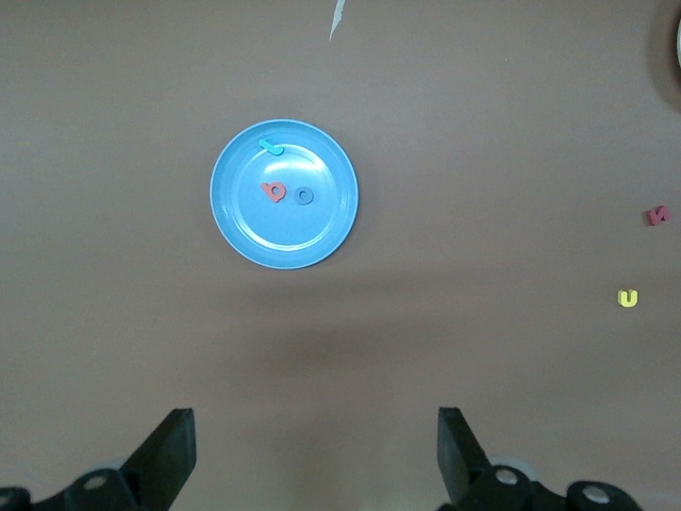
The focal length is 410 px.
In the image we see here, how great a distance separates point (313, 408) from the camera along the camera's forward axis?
0.624 metres

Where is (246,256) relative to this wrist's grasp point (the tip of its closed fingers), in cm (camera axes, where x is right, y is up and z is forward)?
(-12.4, 6.8, 40.3)

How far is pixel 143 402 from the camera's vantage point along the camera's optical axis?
624 mm

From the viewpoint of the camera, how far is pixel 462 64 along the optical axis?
1.775ft

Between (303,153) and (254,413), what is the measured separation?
1.286 feet

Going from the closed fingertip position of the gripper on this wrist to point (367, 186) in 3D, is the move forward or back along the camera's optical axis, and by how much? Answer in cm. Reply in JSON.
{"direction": "forward", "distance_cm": 40.6}

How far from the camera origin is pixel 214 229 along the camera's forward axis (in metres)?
0.579

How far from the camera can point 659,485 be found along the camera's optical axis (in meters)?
0.649

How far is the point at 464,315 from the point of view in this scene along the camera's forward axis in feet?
1.973

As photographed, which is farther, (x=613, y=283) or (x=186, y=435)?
(x=613, y=283)

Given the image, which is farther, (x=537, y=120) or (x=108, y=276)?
(x=108, y=276)

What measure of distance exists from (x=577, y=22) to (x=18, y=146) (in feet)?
2.511

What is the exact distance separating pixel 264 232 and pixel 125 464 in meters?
0.474

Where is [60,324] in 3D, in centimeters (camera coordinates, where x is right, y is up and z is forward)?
(-41.9, -9.4, 60.3)

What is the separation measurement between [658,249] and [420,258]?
34.2 cm

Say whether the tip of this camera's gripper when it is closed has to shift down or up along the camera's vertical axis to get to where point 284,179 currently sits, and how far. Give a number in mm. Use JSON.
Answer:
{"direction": "up", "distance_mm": 172}

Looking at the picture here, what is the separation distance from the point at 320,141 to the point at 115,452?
0.570m

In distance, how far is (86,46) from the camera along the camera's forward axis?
21.18 inches

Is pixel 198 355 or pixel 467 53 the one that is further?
pixel 198 355

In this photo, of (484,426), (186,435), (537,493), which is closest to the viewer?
(537,493)

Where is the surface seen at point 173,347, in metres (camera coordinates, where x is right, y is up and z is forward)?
(-0.252, -0.130, 0.609)

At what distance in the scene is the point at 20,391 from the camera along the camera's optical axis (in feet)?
2.037

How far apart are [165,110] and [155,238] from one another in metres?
0.176

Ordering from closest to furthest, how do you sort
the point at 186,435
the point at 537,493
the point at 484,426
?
the point at 537,493 → the point at 186,435 → the point at 484,426

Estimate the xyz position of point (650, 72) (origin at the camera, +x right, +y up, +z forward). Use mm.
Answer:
(408, 249, 544)

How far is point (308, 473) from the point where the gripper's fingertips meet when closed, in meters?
0.553

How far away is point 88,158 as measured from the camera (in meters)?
0.562
